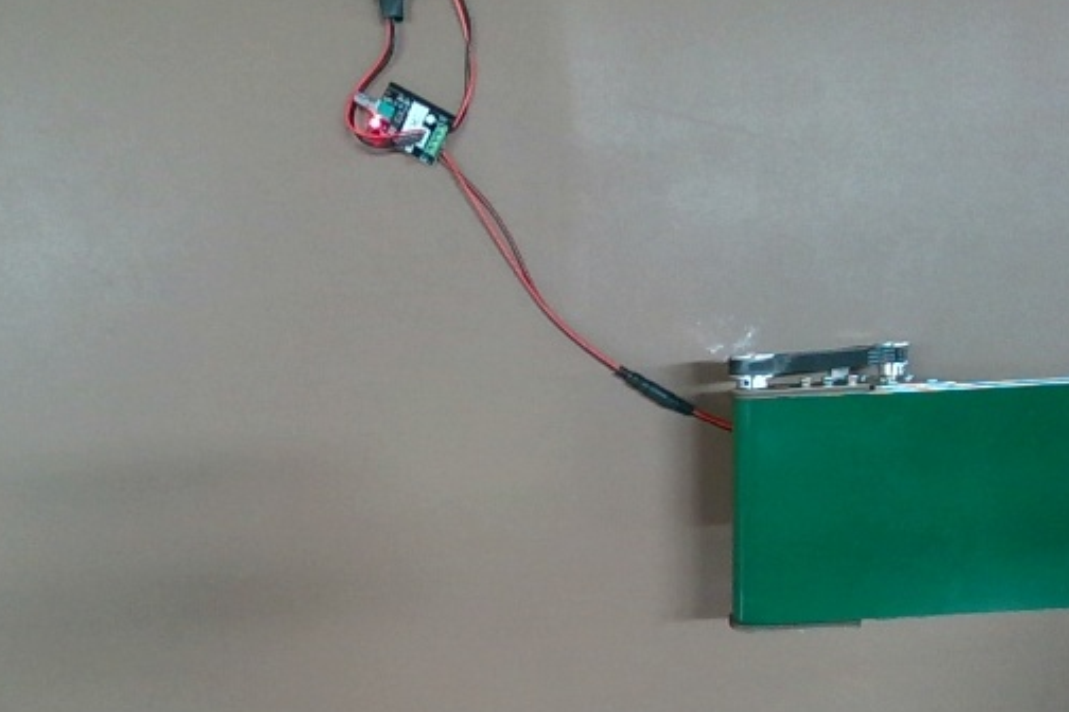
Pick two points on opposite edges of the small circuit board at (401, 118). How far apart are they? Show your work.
True size ~ 4.8 cm
Opposite edges: (378, 106), (444, 141)
Size in pixels = sqrt((444 - 378)**2 + (141 - 106)**2) = 75 px
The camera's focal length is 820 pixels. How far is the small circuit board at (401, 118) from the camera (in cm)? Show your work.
Depth = focal length * true size / size in pixels = 820 * 4.8 / 75 = 52.5 cm
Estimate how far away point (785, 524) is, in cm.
52.0
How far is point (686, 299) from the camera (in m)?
0.563
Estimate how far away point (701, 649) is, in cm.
61.1
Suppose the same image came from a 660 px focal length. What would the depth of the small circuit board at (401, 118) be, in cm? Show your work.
Depth = focal length * true size / size in pixels = 660 * 4.8 / 75 = 42.2 cm
